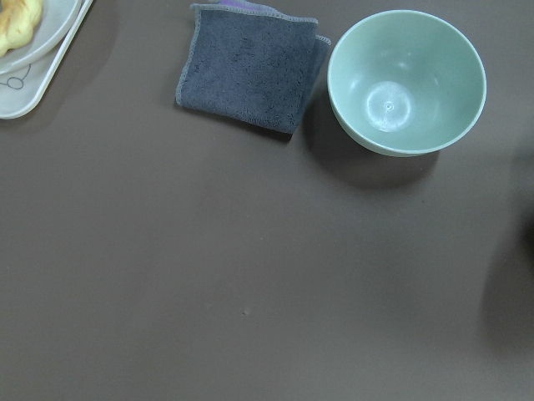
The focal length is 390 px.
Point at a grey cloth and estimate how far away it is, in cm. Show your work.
Position in the image: (251, 70)
Opposite edges: (191, 47), (315, 79)
Size in the image = √((315 − 191)² + (79 − 47)²) = 128 px
Actual size ≈ 12.9 cm
Depth = focal length × actual size ÷ size in the image = 390 × 12.9 ÷ 128 = 39.3 cm
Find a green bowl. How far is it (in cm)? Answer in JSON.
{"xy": [406, 75], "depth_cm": 37.0}
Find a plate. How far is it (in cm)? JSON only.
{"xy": [60, 12], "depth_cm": 39.9}
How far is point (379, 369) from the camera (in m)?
0.331
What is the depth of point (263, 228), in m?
0.358
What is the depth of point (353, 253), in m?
0.352
